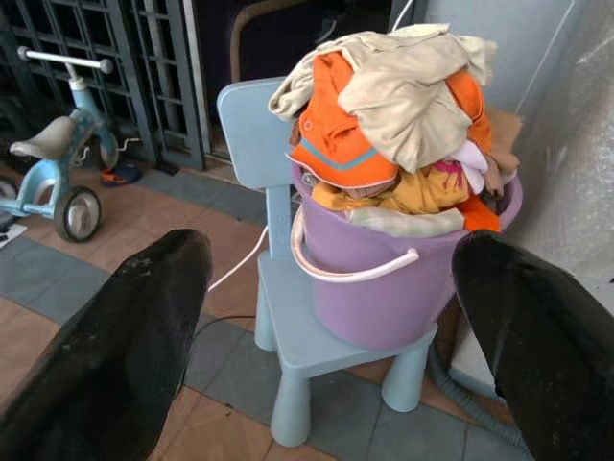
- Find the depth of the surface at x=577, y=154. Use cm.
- 53.1 cm
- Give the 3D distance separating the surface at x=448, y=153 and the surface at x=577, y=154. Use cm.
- 22.1 cm
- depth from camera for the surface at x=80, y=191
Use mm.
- 1208 mm
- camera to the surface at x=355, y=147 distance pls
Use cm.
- 44.9 cm
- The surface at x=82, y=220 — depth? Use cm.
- 123.2 cm
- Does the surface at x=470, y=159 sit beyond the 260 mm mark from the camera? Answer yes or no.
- Yes
